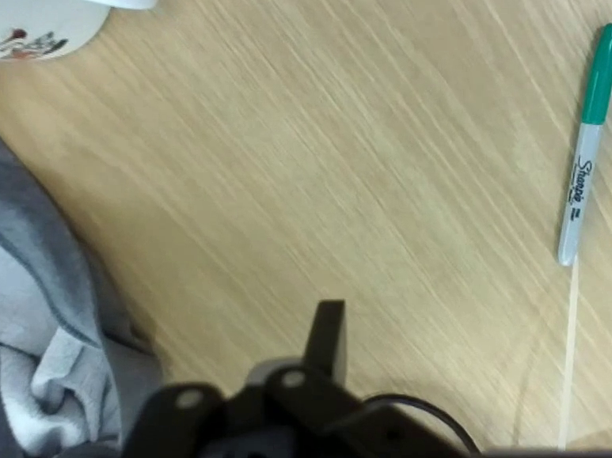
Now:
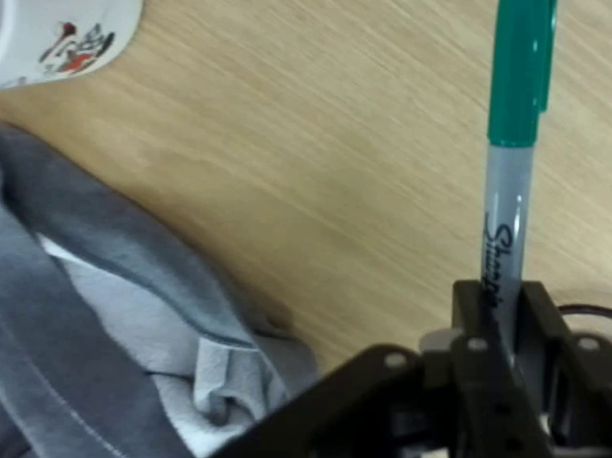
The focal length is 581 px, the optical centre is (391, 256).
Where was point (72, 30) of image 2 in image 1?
[22, 35]
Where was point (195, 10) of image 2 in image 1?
[152, 40]
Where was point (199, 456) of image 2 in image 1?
[18, 436]
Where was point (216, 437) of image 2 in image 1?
[41, 423]
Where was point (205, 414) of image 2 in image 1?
[37, 399]
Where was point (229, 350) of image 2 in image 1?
[81, 345]
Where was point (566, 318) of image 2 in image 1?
[401, 406]
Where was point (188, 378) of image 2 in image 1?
[35, 358]
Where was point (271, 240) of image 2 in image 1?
[159, 257]
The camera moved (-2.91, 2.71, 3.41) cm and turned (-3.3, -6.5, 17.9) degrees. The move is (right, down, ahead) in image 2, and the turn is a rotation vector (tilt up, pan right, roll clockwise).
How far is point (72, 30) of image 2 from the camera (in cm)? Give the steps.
Same point in image 1: (22, 35)
Lens distortion: small
With the camera's turn undone = (22, 35) rotated by (3.3, 6.5, -17.9) degrees = (51, 122)
Shift in y = 122 - 30 = 92 px
Pixels from centre = 122 - 256 = -134 px
Depth = (focal length * move down - pixels from centre * move ahead) / shift = (581 * 2.71 - (-134) * 3.41) / 92 = (1574.51 - (-456.94)) / 92 = 2031.45 / 92 = 22.1 cm
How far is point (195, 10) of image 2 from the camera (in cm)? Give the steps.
Same point in image 1: (152, 40)
Lens distortion: small
With the camera's turn undone = (152, 40) rotated by (3.3, 6.5, -17.9) degrees = (164, 85)
Shift in y = 85 - 10 = 75 px
Pixels from centre = 85 - 256 = -171 px
Depth = (focal length * move down - pixels from centre * move ahead) / shift = (581 * 2.71 - (-171) * 3.41) / 75 = (1574.51 - (-583.11)) / 75 = 2157.62 / 75 = 28.8 cm
